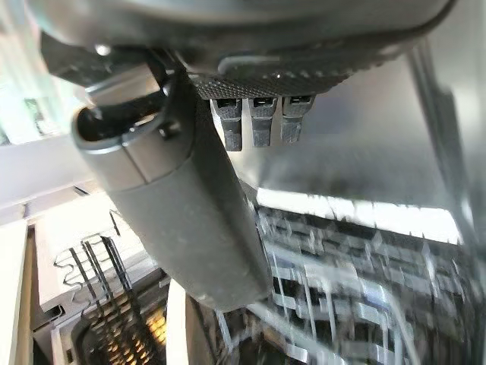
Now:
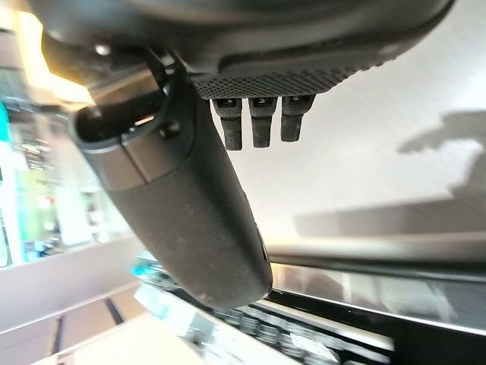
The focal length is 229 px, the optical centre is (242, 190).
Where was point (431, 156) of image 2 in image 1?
out of view
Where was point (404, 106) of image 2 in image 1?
out of view
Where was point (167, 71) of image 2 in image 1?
on the gripper
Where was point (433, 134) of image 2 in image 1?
out of view
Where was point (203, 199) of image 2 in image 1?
on the gripper
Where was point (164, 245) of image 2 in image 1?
on the gripper
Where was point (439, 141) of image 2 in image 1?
out of view
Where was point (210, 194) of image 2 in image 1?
on the gripper
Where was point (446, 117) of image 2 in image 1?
out of view
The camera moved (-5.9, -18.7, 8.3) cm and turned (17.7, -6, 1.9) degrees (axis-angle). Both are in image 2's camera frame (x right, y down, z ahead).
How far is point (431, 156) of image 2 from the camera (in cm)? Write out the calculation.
In image 1: out of view, so can't triangulate
Depth by eye ≈ 18.7 cm
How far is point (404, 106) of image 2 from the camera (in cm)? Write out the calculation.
In image 1: out of view, so can't triangulate
Depth by eye ≈ 19.2 cm
